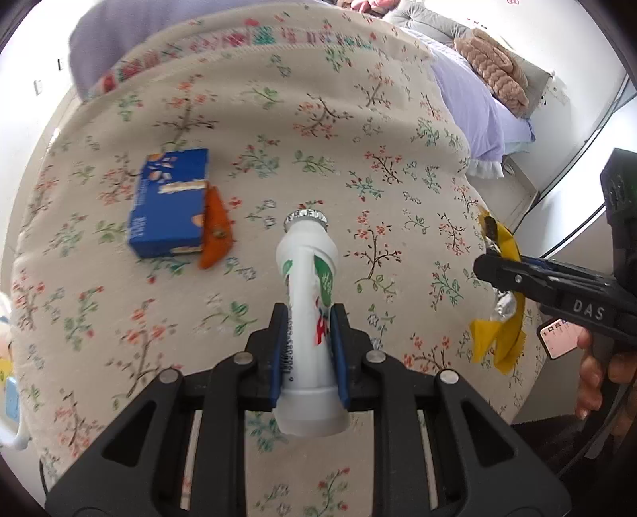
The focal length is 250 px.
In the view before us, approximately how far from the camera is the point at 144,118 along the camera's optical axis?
0.154 meters

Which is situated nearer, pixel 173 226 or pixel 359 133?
pixel 173 226

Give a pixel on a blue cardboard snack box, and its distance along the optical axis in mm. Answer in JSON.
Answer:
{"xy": [169, 203], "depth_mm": 151}

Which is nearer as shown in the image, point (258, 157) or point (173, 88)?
point (173, 88)

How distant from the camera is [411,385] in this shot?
0.198 feet

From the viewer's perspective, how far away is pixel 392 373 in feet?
0.219

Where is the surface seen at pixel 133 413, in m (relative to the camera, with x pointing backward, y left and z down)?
(-0.043, 0.048, 0.045)

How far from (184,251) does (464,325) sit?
0.247 m

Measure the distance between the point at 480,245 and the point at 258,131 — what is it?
286mm

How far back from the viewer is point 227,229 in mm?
172

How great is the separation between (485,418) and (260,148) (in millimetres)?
242

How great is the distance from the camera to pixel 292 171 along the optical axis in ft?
0.756

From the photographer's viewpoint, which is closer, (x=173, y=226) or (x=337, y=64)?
(x=173, y=226)

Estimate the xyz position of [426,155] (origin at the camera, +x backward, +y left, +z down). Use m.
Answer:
(-0.269, -0.150, -0.121)

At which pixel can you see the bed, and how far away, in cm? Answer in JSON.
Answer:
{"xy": [358, 159], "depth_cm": 25.6}

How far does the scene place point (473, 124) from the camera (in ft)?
1.432

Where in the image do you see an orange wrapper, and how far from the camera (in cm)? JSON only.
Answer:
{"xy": [215, 231], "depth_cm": 16.3}

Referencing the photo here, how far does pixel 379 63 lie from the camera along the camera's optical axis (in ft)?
0.684

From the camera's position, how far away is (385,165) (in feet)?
0.888

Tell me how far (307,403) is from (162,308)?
120 millimetres
